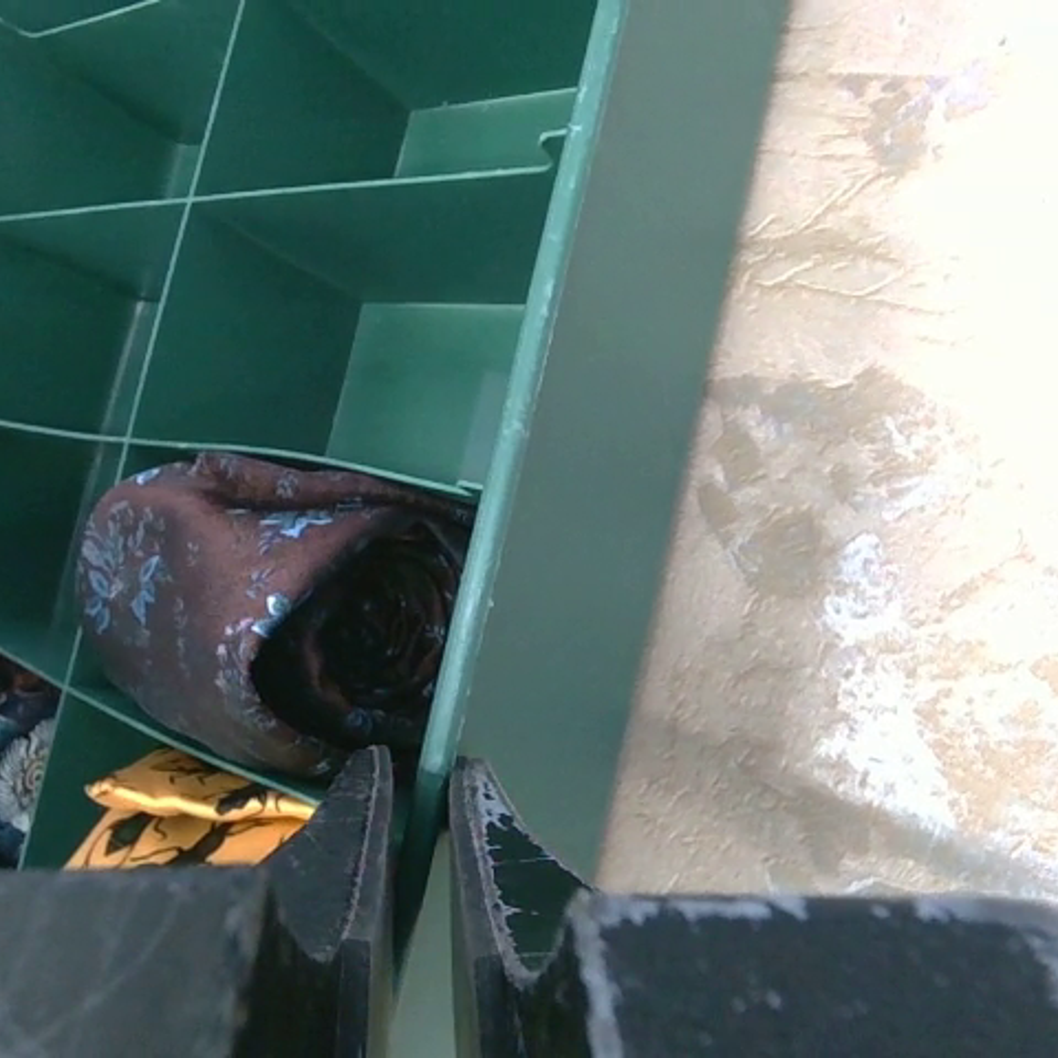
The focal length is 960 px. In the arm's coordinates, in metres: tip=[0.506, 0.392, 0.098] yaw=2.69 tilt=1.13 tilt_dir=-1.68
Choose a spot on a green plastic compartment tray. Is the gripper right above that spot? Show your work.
Green plastic compartment tray: at (239, 247)
Where the gripper would land: (600, 787)
Error right in the image ≈ -0.070 m
Error up in the image ≈ 0.131 m
Image right, in the arm's axes = (cos(yaw), sin(yaw)) = (cos(2.69), sin(2.69)) = (-0.900, 0.436)
Image up, in the arm's axes = (-sin(yaw), cos(yaw)) = (-0.436, -0.900)
Move = error right × image right + error up × image up = -0.070 × (-0.900, 0.436) + 0.131 × (-0.436, -0.900) = (0.006, -0.148) m
Goal = tip + move = (0.506, 0.392) + (0.006, -0.148) = (0.512, 0.244) m
Length of the move = √(0.006² + (-0.148)²) = 0.148 m
Lined up (within 0.02 m)? 0.148 ≥ 0.02, so no
